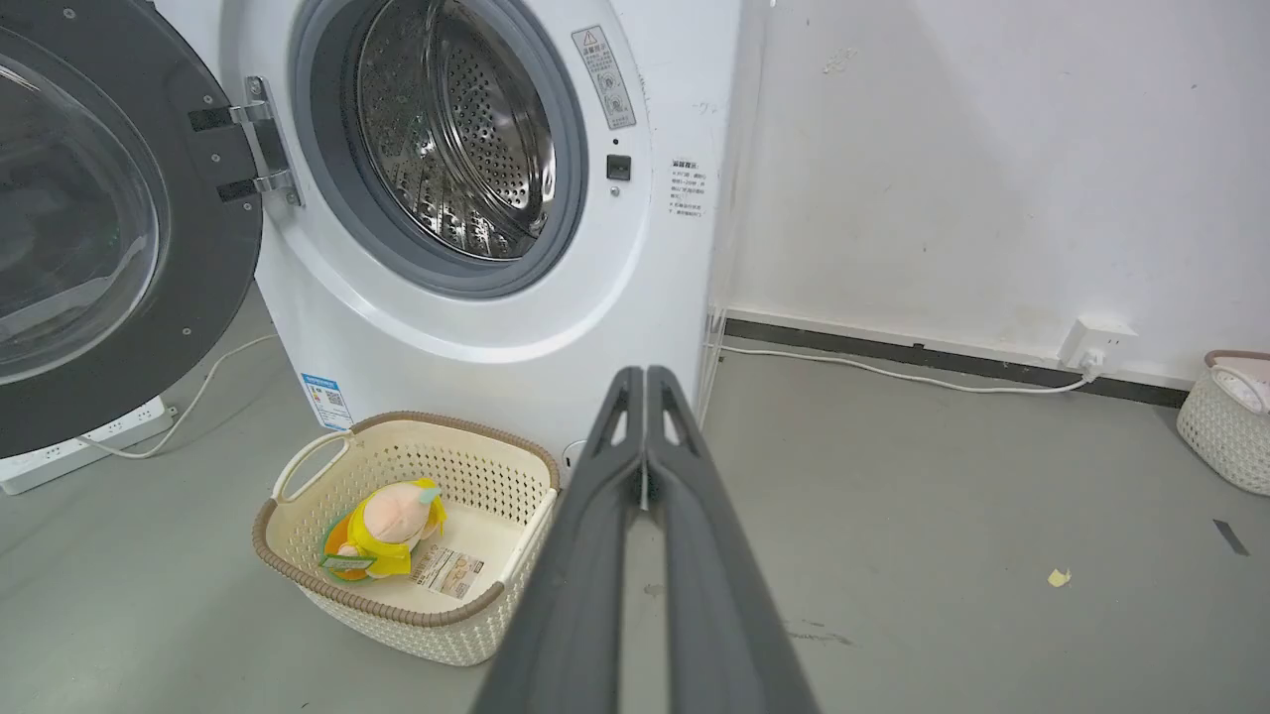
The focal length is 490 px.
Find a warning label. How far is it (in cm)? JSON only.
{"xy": [686, 172], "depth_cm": 41.0}
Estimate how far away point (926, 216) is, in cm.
85.8
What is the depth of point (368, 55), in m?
0.54
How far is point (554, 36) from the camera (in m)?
0.40
